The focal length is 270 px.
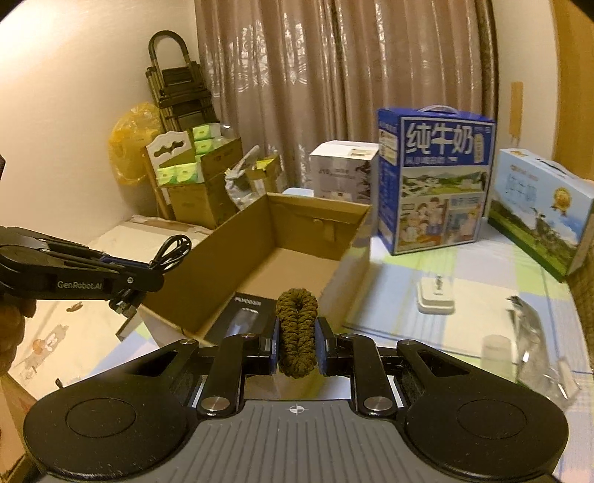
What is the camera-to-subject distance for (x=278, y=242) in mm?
597

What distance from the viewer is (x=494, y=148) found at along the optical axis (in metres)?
0.414

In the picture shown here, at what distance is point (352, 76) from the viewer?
1252mm

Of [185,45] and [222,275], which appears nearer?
[222,275]

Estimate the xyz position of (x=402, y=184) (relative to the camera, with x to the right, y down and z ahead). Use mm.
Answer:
(186, -127, 451)

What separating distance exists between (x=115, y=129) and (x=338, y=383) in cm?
167.8

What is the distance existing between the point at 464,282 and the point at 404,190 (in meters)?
0.207

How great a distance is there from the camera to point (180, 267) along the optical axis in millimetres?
374

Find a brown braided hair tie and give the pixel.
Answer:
(297,327)

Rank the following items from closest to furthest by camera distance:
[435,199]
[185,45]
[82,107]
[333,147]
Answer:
1. [435,199]
2. [333,147]
3. [82,107]
4. [185,45]

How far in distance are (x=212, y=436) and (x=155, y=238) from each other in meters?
1.440

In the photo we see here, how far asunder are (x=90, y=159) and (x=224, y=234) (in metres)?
1.416

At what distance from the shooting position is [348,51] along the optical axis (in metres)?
1.167

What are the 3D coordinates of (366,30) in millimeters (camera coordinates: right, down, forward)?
(377, -1222, 1087)

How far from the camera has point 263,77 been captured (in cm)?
148.9

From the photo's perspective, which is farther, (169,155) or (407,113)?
(169,155)

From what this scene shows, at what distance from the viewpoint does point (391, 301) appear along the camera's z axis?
1.458 ft

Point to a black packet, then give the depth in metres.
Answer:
(245,316), 0.387 metres

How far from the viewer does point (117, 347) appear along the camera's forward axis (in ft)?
1.312
